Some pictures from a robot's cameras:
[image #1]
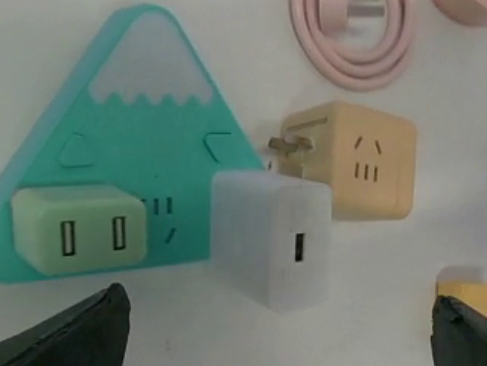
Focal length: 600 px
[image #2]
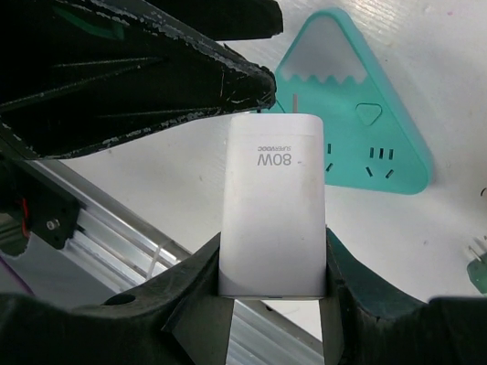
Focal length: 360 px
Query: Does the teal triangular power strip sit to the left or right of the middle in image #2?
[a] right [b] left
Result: [a]
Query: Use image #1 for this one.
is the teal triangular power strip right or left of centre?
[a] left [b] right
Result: [a]
